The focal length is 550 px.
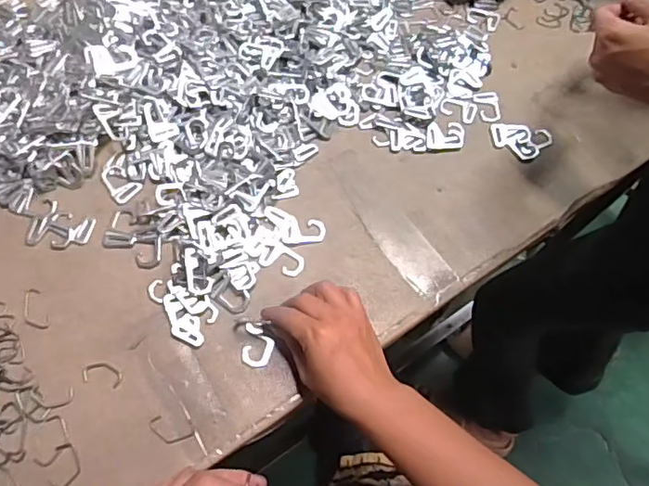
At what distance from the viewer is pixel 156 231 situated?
1.759 ft

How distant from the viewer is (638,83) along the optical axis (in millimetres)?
451

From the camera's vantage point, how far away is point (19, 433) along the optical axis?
454 mm

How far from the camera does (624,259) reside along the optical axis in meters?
0.710

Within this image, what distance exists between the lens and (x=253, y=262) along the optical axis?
0.533 m

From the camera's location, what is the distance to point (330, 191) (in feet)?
1.906

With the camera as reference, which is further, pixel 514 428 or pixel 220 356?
pixel 514 428

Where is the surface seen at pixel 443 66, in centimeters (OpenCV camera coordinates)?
(14.0, -20.9, 65.6)

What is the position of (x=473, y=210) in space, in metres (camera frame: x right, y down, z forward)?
(0.158, -0.035, 0.588)

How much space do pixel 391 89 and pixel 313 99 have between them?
0.093 metres

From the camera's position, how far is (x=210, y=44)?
2.019 ft

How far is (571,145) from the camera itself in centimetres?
62.6

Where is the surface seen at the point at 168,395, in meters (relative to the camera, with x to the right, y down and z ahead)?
(-0.135, 0.132, 0.477)

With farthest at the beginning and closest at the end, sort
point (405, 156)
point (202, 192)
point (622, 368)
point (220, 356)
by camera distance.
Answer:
point (622, 368), point (405, 156), point (202, 192), point (220, 356)

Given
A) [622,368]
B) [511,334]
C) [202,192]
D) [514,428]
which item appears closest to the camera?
[202,192]

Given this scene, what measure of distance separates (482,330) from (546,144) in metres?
0.442

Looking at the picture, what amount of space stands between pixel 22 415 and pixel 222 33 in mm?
435

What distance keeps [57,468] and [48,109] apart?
1.118 feet

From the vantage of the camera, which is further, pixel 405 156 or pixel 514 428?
pixel 514 428

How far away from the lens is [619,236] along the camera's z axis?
700mm

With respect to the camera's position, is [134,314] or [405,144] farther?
[405,144]

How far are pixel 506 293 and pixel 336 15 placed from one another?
1.685ft

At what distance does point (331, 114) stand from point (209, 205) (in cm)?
17.6
